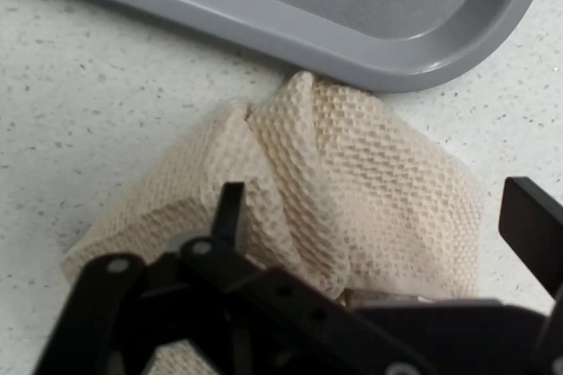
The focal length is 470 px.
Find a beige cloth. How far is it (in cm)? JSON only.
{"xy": [362, 197], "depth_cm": 21.9}
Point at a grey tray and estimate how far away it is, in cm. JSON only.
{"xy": [382, 0], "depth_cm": 21.0}
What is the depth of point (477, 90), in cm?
23.8
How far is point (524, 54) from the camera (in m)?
0.233
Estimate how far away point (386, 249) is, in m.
0.210
